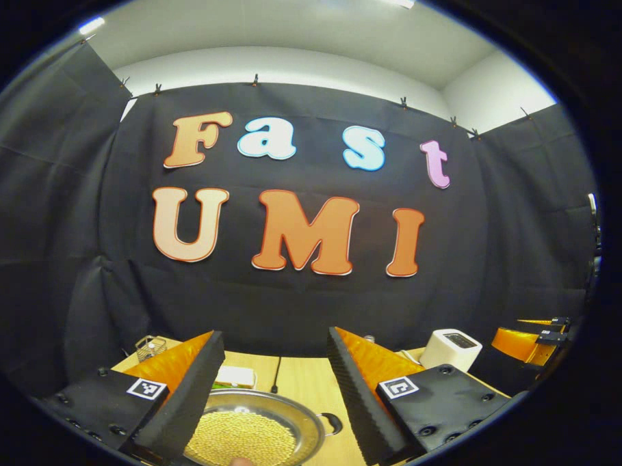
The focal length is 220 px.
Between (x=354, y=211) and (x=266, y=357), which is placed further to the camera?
(x=354, y=211)

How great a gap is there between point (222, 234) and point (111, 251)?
49.6cm

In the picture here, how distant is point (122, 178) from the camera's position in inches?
24.81

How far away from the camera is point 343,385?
0.092 meters

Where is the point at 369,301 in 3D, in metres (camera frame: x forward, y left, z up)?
(0.816, -0.241, -0.305)

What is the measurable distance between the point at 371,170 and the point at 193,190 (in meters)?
0.700

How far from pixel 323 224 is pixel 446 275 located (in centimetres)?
67.4

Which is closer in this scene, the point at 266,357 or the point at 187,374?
the point at 187,374

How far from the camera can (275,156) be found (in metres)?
0.782

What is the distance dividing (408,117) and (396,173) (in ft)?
1.340

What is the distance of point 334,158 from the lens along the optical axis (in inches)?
32.08

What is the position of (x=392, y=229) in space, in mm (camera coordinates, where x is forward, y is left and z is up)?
(840, -330, 15)

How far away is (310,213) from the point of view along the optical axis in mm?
782

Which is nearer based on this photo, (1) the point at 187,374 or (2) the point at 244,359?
(1) the point at 187,374

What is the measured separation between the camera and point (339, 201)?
0.799 meters

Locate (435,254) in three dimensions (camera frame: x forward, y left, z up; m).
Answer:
(0.879, -0.573, -0.105)

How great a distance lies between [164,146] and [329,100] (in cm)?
76.6

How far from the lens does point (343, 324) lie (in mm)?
793

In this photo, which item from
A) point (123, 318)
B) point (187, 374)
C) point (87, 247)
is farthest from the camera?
point (123, 318)

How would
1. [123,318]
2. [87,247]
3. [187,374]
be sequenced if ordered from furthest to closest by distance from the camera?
[123,318] → [87,247] → [187,374]

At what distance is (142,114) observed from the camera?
662 millimetres

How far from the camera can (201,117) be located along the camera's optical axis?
2.431 feet

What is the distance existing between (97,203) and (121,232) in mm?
183
